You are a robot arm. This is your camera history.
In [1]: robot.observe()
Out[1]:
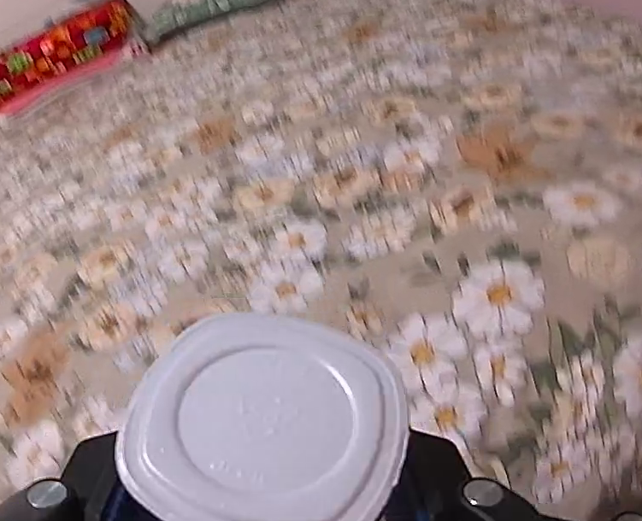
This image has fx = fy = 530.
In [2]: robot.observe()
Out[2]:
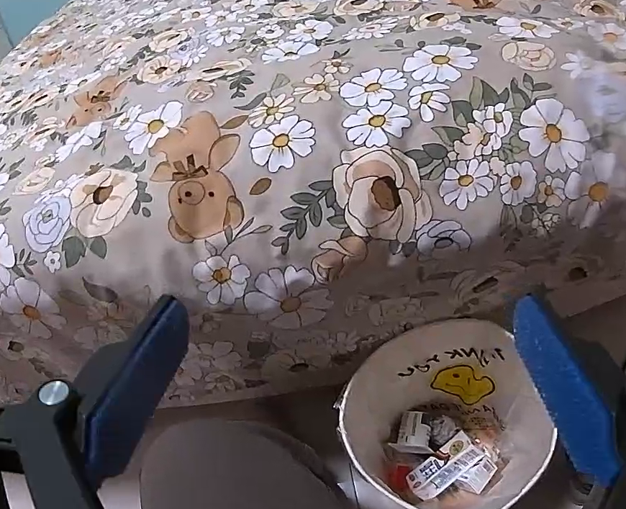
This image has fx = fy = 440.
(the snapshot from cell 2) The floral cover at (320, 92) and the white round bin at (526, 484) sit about 18.8 inches from each other.
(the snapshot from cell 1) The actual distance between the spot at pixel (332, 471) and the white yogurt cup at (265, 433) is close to 0.5 inches.
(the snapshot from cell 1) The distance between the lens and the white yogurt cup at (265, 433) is 3.0 inches.
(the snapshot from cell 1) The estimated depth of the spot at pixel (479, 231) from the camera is 19.6 inches.
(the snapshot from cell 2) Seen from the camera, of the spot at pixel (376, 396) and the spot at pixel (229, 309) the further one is the spot at pixel (376, 396).
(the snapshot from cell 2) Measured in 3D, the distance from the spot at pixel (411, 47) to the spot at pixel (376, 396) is 17.6 inches.
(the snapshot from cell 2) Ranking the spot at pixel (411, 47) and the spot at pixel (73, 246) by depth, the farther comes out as the spot at pixel (411, 47).
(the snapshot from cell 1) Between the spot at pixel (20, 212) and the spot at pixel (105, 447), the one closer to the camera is the spot at pixel (105, 447).
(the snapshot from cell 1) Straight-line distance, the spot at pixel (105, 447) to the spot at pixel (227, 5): 74.2 inches.
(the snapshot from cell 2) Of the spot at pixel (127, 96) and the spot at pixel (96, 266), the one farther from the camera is the spot at pixel (127, 96).
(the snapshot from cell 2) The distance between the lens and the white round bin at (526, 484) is 15.2 inches.
